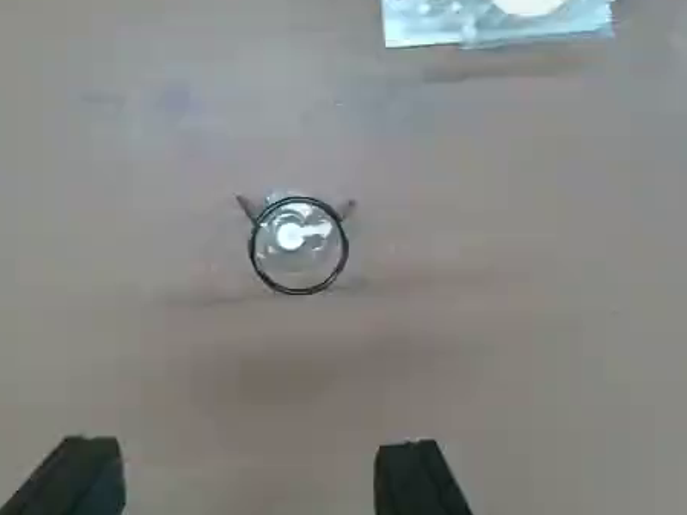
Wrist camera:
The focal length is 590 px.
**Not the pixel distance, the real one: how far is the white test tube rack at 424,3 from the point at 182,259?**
0.346 meters.

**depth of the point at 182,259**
0.596 meters.

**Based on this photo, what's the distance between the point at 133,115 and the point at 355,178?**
0.229 meters.

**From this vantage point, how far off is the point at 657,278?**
0.652 meters.

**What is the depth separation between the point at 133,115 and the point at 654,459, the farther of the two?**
0.115 meters.

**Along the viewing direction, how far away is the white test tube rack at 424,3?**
0.580 meters.

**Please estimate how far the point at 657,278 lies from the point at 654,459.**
0.206 meters.

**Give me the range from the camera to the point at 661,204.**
0.640 meters.

